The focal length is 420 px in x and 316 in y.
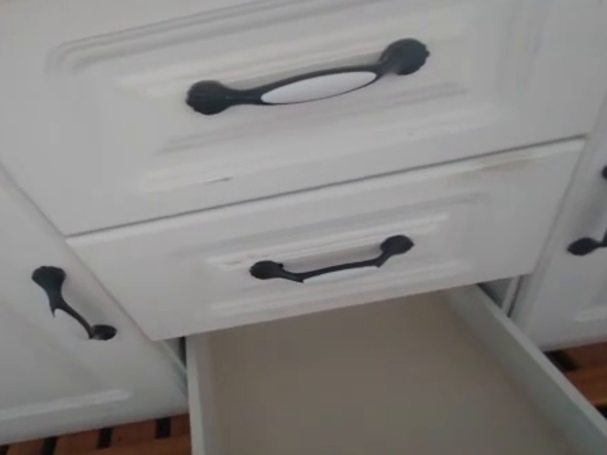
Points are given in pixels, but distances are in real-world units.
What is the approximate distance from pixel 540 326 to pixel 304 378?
318 mm

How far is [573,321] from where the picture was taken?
0.593m

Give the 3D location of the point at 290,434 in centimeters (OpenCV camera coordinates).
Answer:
(-2.5, 36.9, 62.2)

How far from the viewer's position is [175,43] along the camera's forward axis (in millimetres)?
198

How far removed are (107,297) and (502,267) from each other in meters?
0.381

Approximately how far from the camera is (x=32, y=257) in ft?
1.020

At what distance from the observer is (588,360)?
71.6 cm

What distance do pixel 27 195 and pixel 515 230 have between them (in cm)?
40.5

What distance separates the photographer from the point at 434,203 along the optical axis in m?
0.363

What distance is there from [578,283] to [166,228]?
1.469 ft

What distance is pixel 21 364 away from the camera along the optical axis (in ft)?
1.437

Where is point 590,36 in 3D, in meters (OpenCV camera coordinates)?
(0.165, -0.151, 0.267)

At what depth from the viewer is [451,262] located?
0.439 m

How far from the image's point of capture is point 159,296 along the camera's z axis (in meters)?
0.374

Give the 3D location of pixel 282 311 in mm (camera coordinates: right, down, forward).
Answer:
(-25, 109, 440)

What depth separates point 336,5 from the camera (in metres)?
0.207
